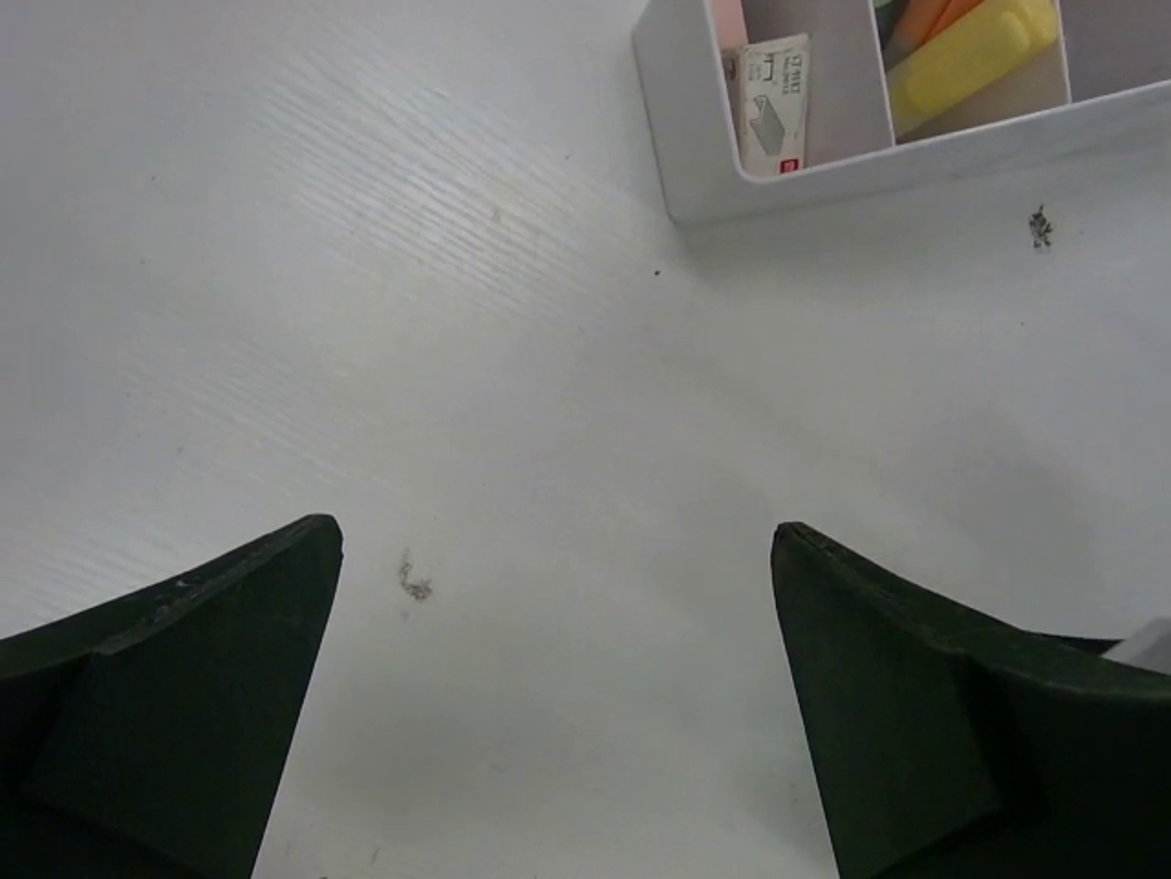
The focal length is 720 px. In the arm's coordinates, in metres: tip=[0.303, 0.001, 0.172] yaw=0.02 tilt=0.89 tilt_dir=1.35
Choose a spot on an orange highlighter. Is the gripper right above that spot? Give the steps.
Orange highlighter: at (904, 41)
Going straight down, the gripper lands at: (463, 481)
Error right in the picture ≈ 0.150 m
Error up in the picture ≈ 0.164 m
Picture right, in the arm's axes = (cos(yaw), sin(yaw)) = (cos(0.02), sin(0.02)) = (1.000, 0.020)
Picture up, in the arm's axes = (-sin(yaw), cos(yaw)) = (-0.020, 1.000)
Move = error right × picture right + error up × picture up = 0.150 × (1.000, 0.020) + 0.164 × (-0.020, 1.000) = (0.147, 0.167) m
New position = tip + move = (0.303, 0.001) + (0.147, 0.167) = (0.450, 0.168) m
Length of the move = √(0.147² + 0.167²) = 0.222 m
Lined up (within 0.02 m)? 0.222 ≥ 0.02, so no
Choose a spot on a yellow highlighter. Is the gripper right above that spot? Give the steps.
Yellow highlighter: at (998, 35)
Going straight down, the gripper lands at: (463, 481)
Error right in the picture ≈ 0.155 m
Error up in the picture ≈ 0.147 m
Picture right, in the arm's axes = (cos(yaw), sin(yaw)) = (cos(0.02), sin(0.02)) = (1.000, 0.020)
Picture up, in the arm's axes = (-sin(yaw), cos(yaw)) = (-0.020, 1.000)
Move = error right × picture right + error up × picture up = 0.155 × (1.000, 0.020) + 0.147 × (-0.020, 1.000) = (0.152, 0.150) m
New position = tip + move = (0.303, 0.001) + (0.152, 0.150) = (0.455, 0.151) m
Length of the move = √(0.152² + 0.150²) = 0.214 m
Lined up (within 0.02 m)? 0.214 ≥ 0.02, so no
